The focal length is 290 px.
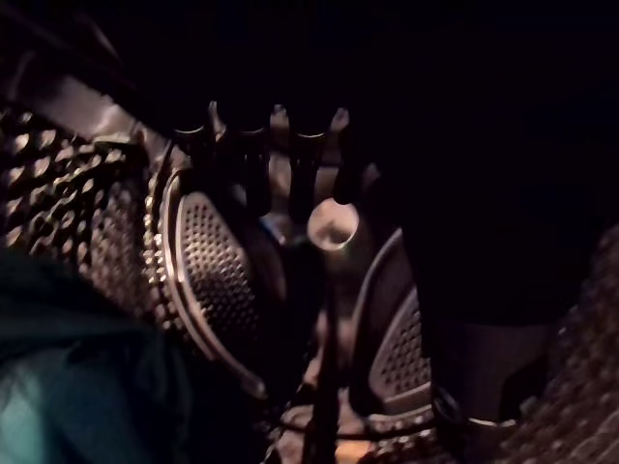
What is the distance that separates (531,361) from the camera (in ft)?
0.379

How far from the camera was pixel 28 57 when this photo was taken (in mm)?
203

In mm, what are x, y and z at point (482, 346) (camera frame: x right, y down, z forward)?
(55, 35, 98)

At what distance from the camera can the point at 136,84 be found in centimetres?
8.5

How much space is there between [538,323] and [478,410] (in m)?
0.051

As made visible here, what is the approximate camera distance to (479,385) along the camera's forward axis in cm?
10.1

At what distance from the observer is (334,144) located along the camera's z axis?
4.49 inches

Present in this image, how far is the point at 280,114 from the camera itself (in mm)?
97

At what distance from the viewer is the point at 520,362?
118 millimetres

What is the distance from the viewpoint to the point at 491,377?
0.101 m

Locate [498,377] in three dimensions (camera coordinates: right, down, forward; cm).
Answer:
(6.3, 4.7, 10.2)

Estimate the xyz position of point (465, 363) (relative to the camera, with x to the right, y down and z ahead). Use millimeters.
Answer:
(50, 40, 98)

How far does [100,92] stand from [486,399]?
7.87 inches

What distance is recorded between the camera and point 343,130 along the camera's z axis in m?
0.104
